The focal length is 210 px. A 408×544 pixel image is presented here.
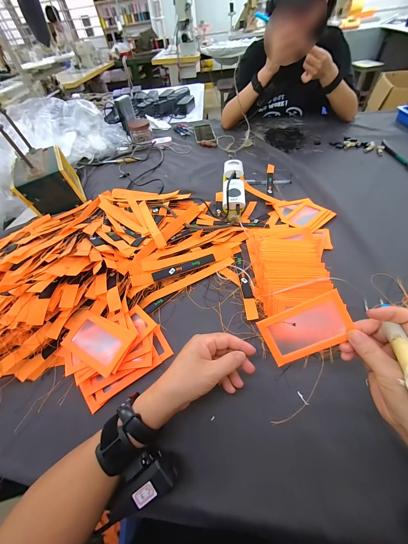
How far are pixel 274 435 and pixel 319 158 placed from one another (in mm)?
767

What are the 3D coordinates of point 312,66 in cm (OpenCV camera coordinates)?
(32.0, -60.5, 61.8)

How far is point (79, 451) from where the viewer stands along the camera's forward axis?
234 mm

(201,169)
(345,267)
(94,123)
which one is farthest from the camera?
(94,123)

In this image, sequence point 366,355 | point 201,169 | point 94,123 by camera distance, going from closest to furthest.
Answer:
point 366,355
point 201,169
point 94,123

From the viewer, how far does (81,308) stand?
36.5 cm

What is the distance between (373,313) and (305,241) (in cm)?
21.8

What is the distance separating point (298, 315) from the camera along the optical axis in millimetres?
340

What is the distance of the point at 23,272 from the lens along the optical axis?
0.37 meters

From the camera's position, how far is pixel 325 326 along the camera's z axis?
0.32 m

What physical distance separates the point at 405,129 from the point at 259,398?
1.00 meters

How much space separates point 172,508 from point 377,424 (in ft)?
0.86

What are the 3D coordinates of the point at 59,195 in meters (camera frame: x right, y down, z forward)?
(-0.413, -0.218, 0.600)

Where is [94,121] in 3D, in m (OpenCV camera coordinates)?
(-0.420, -0.577, 0.806)

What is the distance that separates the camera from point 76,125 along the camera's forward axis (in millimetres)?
759

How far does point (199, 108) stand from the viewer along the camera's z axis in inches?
42.92

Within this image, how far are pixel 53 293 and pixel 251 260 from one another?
37.1 cm

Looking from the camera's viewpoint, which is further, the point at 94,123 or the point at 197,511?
the point at 94,123

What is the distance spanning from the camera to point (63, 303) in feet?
1.14

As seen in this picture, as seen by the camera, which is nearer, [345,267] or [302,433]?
[302,433]

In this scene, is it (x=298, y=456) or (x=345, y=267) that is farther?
(x=345, y=267)

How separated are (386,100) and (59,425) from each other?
2.73 meters

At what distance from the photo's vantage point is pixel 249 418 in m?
0.29
